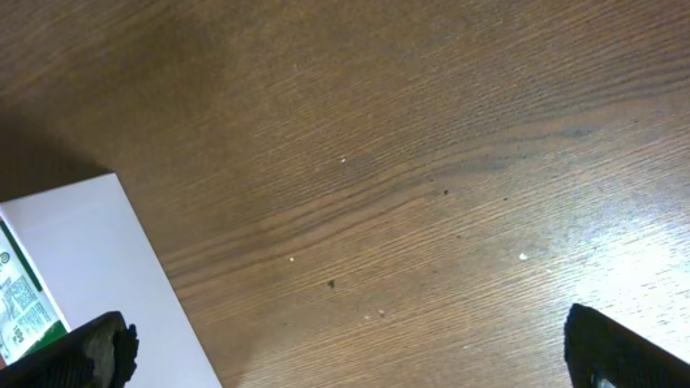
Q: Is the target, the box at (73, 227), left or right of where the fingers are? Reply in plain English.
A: It's left for the box at (73, 227).
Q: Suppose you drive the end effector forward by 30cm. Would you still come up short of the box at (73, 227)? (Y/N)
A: N.
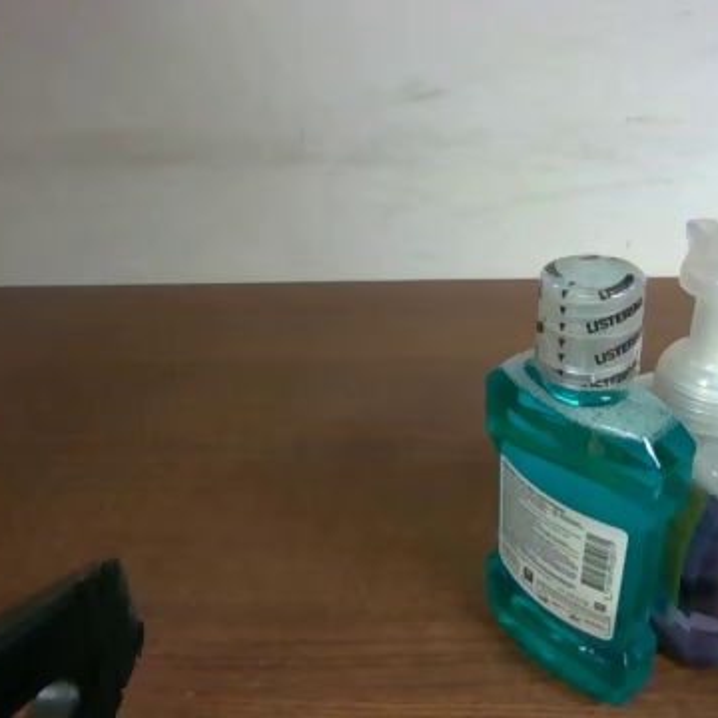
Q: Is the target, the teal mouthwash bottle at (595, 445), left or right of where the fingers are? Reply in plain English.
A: It's right for the teal mouthwash bottle at (595, 445).
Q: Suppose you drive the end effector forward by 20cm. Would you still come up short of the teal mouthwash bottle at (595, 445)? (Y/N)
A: N.
